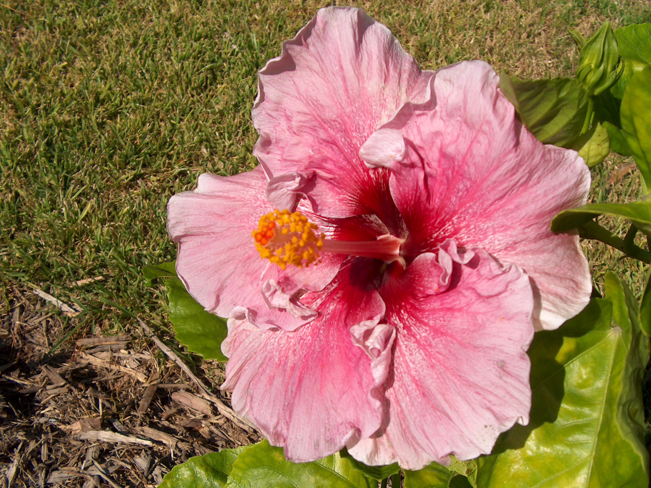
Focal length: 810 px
(1) What's the camera depth reading for the hibiscus petal at column 488, row 185 in cm?
Solution: 26.5
(2) how long the hibiscus petal at column 488, row 185 in real life
Answer in cm.
Solution: 8.4
